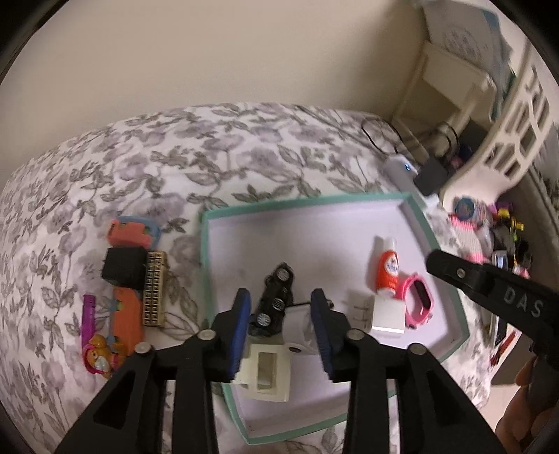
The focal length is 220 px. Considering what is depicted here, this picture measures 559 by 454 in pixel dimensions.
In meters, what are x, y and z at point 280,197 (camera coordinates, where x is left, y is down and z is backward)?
(-0.002, -0.056, -0.280)

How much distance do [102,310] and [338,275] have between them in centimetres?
27.9

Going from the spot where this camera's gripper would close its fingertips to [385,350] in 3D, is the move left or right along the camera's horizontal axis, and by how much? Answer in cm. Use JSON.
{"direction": "right", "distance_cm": 4.3}

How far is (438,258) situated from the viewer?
119 millimetres

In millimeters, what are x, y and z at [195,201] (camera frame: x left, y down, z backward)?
(108, -50, -260)

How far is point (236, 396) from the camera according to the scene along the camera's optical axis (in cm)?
15.6

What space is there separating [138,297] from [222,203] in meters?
0.153

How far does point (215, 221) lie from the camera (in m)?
0.233

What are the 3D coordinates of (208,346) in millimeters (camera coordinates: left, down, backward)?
(27, 41, -72)

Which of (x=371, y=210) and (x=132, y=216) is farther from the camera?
(x=371, y=210)

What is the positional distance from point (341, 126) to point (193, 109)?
1.052 ft

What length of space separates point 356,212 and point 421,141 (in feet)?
1.276

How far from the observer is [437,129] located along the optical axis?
52.8 cm

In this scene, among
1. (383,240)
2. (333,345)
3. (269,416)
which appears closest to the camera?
(333,345)

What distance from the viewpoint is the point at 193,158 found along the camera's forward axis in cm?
29.7

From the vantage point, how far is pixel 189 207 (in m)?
0.254

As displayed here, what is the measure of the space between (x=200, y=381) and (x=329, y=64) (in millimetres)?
571

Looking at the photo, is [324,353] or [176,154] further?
[176,154]

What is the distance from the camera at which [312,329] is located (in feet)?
0.522

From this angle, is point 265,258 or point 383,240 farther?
point 383,240

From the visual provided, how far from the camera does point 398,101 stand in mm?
459

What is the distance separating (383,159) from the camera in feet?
1.186

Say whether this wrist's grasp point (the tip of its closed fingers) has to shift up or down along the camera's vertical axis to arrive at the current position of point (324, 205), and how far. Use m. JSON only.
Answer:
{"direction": "up", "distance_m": 0.078}

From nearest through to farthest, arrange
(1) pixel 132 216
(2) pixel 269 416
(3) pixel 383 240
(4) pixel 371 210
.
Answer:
(2) pixel 269 416 → (1) pixel 132 216 → (3) pixel 383 240 → (4) pixel 371 210

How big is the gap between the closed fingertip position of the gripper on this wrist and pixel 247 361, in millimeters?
78

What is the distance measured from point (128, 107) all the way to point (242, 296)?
20.93 inches

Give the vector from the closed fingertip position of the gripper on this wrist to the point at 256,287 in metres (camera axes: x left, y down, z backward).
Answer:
(0.022, 0.014, -0.085)
